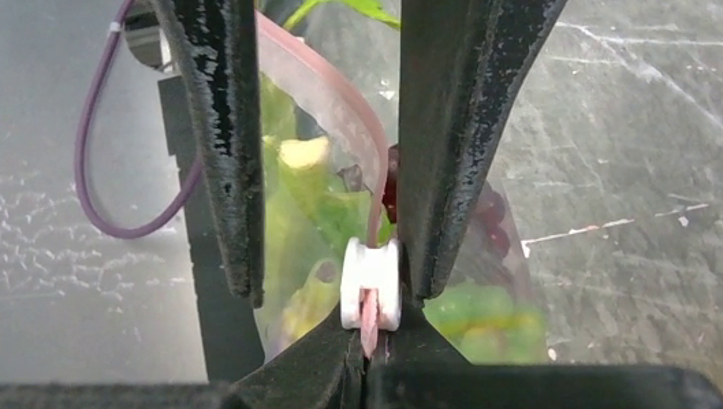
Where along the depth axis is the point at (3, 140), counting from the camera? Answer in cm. 50.5cm
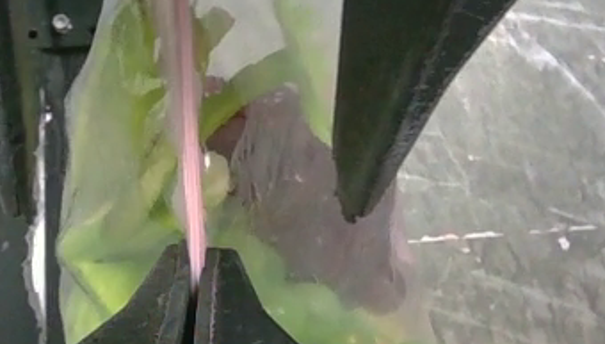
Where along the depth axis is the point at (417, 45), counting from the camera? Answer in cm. 13.3cm
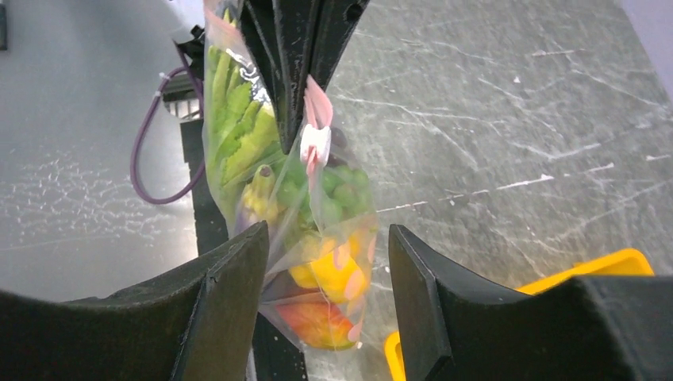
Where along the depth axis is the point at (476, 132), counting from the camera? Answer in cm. 55.8cm
